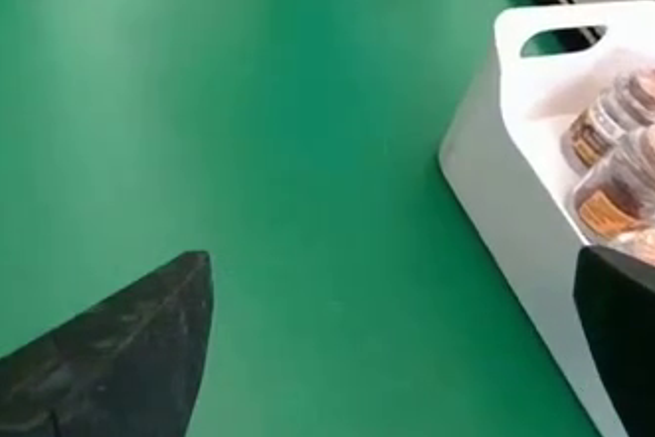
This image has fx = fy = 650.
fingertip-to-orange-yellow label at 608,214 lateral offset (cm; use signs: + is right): 13
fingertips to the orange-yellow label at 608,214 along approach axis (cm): 19
